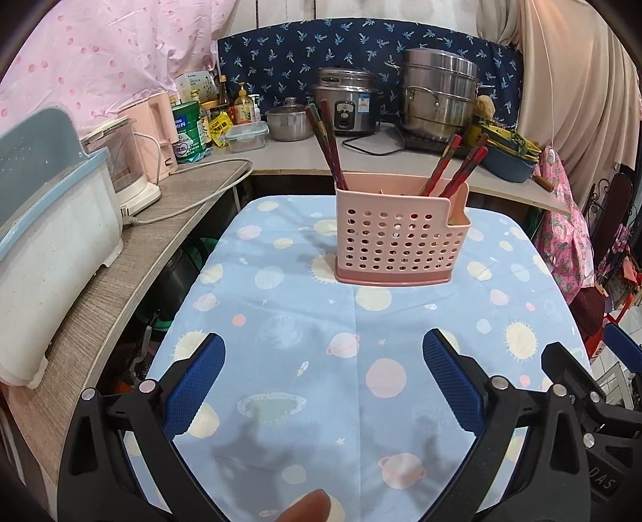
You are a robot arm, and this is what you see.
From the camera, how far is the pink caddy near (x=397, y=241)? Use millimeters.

I'd say 303 millimeters.

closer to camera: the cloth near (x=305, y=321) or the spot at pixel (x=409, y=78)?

It looks like the cloth near (x=305, y=321) is nearer.

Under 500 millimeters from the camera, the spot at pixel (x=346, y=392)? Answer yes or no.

Yes.

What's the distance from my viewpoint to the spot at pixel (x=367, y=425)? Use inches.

Roughly 8.4 inches from the viewpoint.

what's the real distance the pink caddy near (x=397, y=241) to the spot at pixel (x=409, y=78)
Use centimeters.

I get 66.3 centimeters.

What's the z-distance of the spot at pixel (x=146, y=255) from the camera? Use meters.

The camera is 0.324 meters from the spot at pixel (x=146, y=255).

